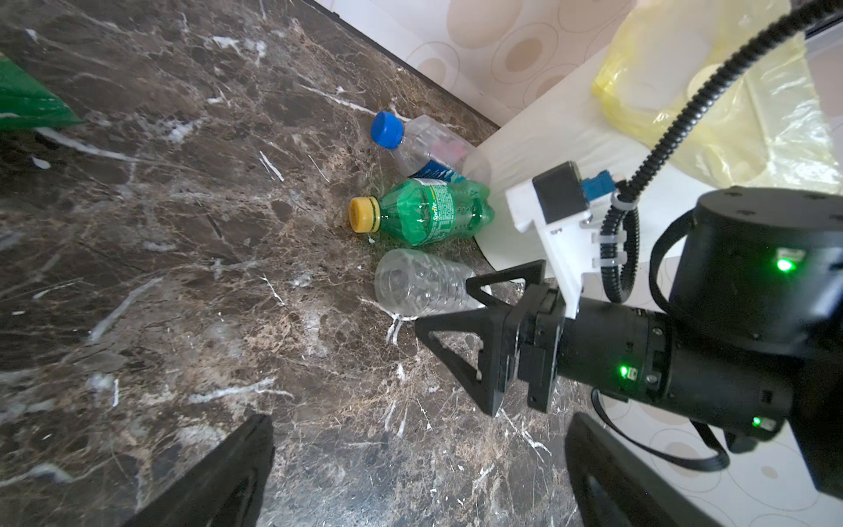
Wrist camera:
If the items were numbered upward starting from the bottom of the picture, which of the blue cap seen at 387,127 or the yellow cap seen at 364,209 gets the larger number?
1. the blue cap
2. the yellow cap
1. the blue cap

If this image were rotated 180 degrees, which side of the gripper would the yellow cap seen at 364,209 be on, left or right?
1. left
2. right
2. right

